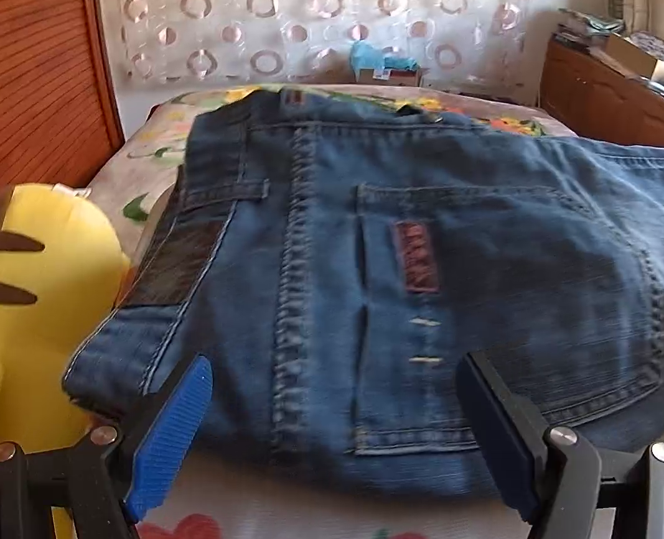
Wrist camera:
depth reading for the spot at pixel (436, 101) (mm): 1192
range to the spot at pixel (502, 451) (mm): 75
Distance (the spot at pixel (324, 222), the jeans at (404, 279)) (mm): 54
